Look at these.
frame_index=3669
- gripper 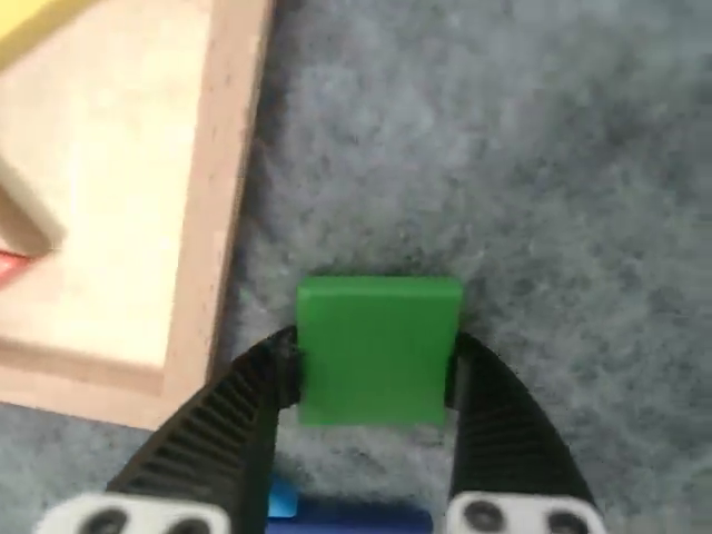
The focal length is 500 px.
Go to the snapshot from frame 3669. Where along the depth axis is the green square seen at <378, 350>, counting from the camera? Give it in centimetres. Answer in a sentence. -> That's 10.7cm.
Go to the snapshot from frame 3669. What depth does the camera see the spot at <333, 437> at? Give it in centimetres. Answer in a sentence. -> The depth is 12.9cm.
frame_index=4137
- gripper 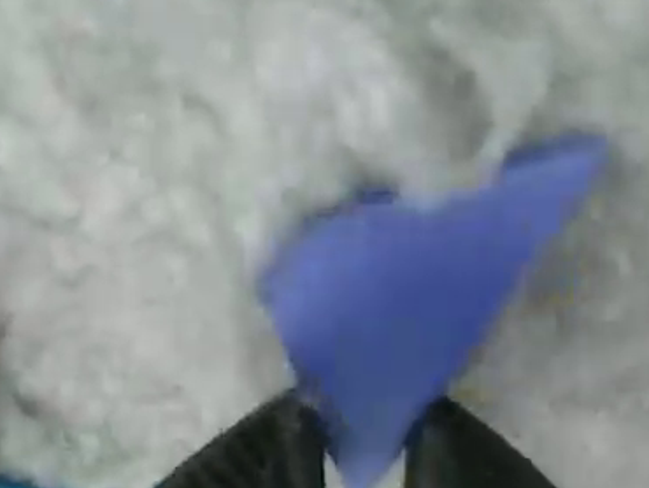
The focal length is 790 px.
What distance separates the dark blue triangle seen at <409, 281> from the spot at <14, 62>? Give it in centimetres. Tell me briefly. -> Around 5.7cm.
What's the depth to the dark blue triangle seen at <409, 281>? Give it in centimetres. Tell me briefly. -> Around 10.4cm.
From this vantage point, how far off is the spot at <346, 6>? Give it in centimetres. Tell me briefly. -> 9.6cm from the camera.
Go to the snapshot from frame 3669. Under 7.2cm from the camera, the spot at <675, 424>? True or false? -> false
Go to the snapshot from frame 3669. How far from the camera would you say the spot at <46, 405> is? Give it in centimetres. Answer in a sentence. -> The camera is 11.6cm from the spot at <46, 405>.
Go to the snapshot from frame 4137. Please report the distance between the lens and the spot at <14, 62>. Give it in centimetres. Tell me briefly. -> Looks like 10.5cm.
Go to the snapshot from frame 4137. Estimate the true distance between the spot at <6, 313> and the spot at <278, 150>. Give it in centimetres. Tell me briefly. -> Around 5.0cm, point to point.
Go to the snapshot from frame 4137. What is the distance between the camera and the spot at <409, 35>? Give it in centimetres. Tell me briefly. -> 9.7cm from the camera.
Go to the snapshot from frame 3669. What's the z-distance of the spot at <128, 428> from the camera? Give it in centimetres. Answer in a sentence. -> The depth is 12.9cm.
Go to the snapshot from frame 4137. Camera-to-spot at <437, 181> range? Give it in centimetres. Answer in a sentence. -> That's 10.4cm.
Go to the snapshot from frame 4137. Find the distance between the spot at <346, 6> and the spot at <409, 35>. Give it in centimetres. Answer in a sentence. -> They're about 0.8cm apart.
